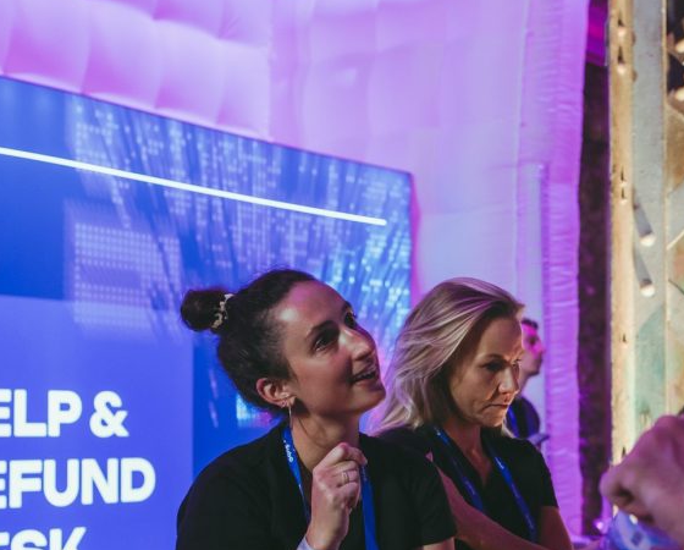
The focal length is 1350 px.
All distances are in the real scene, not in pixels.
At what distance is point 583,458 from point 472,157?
13.2 ft

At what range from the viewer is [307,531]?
200 cm

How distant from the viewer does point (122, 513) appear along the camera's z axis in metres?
3.74

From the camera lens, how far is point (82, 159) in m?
3.81

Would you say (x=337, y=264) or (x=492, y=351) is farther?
(x=337, y=264)

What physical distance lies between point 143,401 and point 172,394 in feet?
0.47

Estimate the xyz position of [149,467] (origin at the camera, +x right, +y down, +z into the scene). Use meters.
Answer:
(-0.55, 0.55, 3.86)

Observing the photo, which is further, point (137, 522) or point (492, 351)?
point (137, 522)

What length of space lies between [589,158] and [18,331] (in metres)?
6.23

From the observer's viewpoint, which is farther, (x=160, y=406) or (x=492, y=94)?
(x=492, y=94)

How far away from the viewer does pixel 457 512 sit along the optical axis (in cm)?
250

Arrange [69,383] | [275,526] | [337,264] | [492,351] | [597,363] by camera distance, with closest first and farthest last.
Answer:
[275,526]
[492,351]
[69,383]
[337,264]
[597,363]

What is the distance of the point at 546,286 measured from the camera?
207 inches

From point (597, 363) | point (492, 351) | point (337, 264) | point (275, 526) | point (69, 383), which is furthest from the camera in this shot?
point (597, 363)

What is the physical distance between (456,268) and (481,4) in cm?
101

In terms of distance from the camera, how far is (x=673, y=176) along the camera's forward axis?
2915mm

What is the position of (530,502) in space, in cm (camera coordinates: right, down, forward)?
(40, 48, 285)

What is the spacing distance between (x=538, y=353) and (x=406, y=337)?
7.48 feet

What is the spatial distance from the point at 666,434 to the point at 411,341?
1.85 meters

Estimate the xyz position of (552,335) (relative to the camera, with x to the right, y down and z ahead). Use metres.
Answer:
(0.82, 0.24, 5.35)

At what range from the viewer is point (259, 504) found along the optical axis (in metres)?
2.04

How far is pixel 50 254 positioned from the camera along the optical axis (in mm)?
3678

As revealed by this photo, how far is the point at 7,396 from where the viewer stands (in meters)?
3.44
